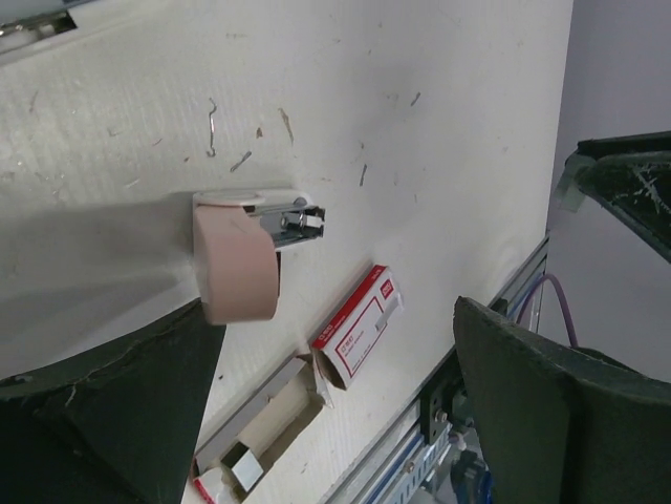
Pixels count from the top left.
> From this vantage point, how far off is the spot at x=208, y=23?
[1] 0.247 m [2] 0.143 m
2
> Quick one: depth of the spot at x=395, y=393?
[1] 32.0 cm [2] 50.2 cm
1
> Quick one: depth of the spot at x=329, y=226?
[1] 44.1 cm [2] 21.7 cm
2
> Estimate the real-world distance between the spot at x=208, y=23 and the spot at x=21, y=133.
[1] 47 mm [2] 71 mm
2
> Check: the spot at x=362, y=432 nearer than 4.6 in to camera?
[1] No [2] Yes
1
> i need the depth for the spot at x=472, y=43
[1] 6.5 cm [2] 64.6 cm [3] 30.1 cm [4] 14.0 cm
3
